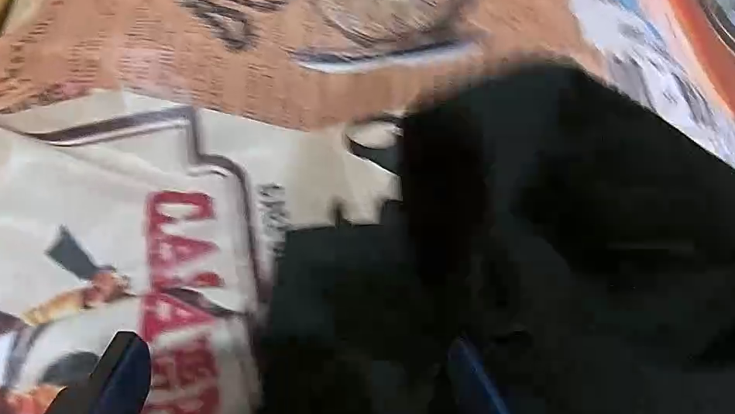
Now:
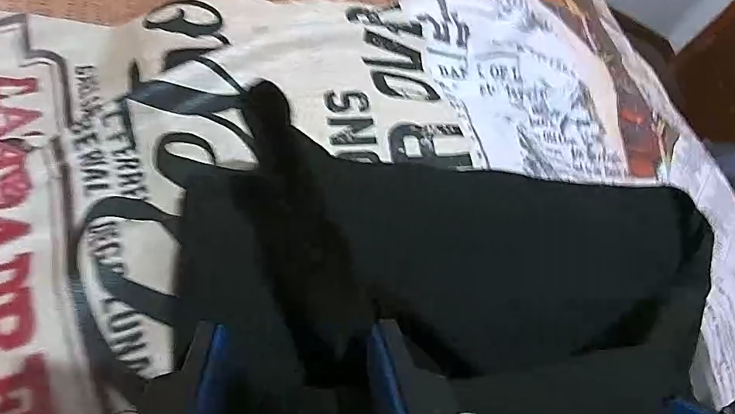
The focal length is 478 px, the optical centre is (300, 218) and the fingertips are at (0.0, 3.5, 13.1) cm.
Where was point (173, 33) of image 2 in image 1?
[387, 172]
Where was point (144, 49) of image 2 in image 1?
[350, 183]
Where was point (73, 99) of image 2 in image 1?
[257, 234]
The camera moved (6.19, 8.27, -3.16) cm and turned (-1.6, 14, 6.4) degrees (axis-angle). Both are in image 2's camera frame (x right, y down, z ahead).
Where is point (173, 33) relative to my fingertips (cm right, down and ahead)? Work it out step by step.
In image 1: (387, 172)
Lens distortion: too large to triangulate
Depth ≈ 27.8 cm
Right of the camera ≈ -8.0 cm
Down from the camera ≈ -11.7 cm
Offset = (right, down, depth) - fingertips = (-8.0, -11.7, 27.8) - (0.0, 3.5, 13.1) = (-8.0, -15.2, 14.7) cm
Between the fingers? no
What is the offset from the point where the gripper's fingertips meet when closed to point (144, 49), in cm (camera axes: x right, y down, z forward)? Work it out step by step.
In image 1: (350, 183)
Lens distortion: too large to triangulate
Depth ≈ 28.0 cm
Right of the camera ≈ -10.0 cm
Down from the camera ≈ -10.8 cm
Offset = (right, down, depth) - fingertips = (-10.0, -10.8, 28.0) - (0.0, 3.5, 13.1) = (-10.0, -14.3, 14.9) cm
Between the fingers? no
